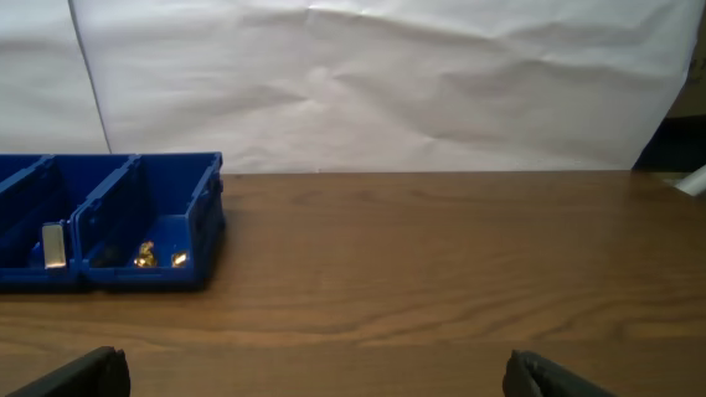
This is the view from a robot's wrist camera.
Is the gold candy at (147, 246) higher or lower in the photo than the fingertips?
In the photo, the gold candy at (147, 246) appears higher than the fingertips.

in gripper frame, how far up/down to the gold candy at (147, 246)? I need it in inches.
Go 5.6 inches down.

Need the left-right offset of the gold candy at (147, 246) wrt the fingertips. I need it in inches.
It's 7.3 inches to the left.

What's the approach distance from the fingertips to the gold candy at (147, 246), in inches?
The gold candy at (147, 246): 11.1 inches.

